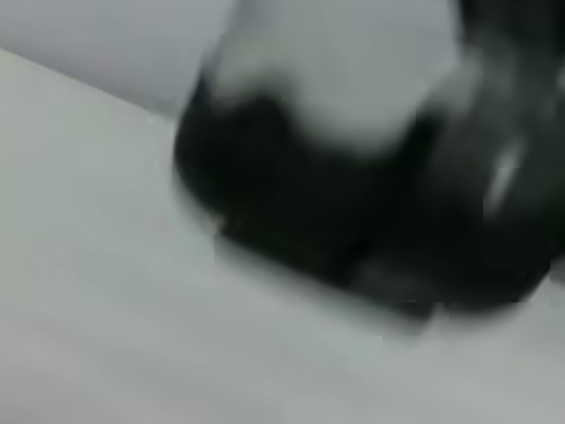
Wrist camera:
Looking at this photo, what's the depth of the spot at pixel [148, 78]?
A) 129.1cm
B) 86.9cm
B
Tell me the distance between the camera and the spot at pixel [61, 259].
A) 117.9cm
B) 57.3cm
B
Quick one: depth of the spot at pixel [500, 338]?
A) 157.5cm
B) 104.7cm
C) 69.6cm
C
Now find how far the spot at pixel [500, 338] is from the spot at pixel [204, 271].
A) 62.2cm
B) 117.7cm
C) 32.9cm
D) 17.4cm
D
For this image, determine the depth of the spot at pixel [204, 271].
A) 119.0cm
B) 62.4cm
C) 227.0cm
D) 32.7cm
B
